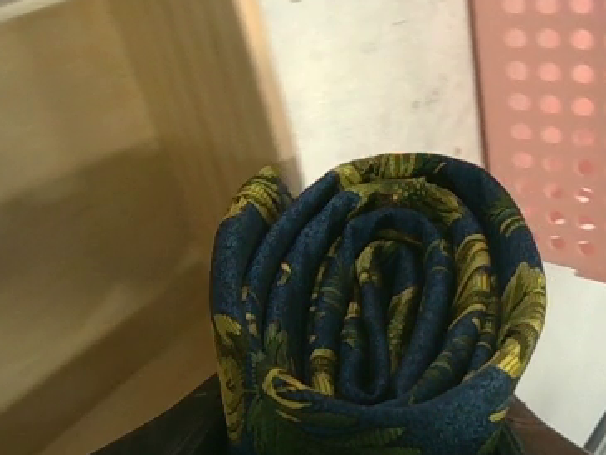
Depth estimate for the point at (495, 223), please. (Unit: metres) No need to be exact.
0.11 metres
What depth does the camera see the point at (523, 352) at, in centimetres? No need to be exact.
10 centimetres
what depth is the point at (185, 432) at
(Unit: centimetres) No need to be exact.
10 centimetres
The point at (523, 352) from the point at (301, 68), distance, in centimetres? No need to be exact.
18 centimetres
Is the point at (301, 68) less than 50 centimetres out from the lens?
Yes
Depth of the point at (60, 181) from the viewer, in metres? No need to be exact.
0.19 metres
